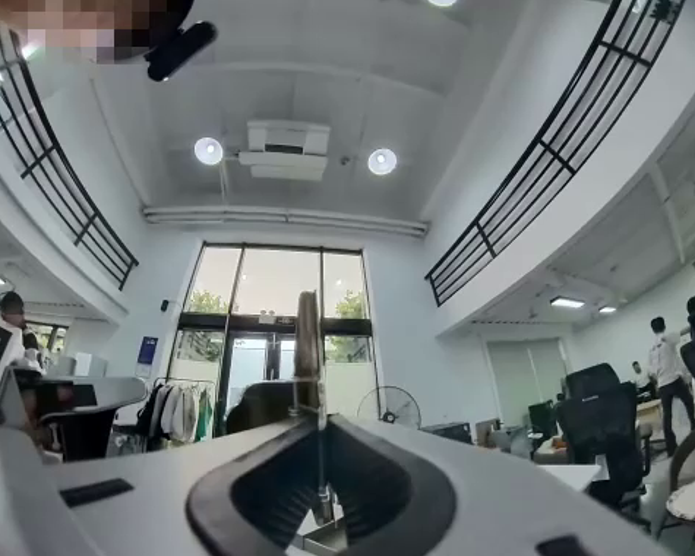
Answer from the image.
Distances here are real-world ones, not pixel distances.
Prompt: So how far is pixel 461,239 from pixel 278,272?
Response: approx. 3.62 m

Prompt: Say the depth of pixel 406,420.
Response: approx. 2.36 m

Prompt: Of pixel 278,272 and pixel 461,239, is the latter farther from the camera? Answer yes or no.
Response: no

